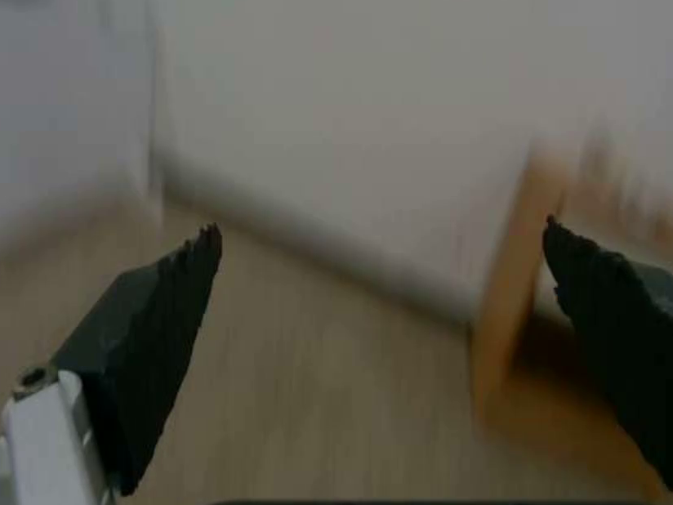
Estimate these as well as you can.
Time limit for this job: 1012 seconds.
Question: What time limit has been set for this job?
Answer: The time limit is 1012 seconds.

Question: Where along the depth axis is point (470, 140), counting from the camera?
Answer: Roughly 37.0 inches.

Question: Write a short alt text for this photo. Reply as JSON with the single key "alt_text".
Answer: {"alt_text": "Blurry view between two dark gripper fingers, with a pale wall, a brownish surface below and an orange-brown object at the right."}

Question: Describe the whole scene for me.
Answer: Two dark gripper fingers reach in from the left and right edges, with a whitish part at the base of the left one. Behind them, out of focus, a pale wall meets a tan-brown surface that looks like a floor. An orange-brown, wooden-looking object with an open side stands at the right, partly hidden by a finger.

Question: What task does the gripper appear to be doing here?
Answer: Unclear; the open gripper holds nothing visible.

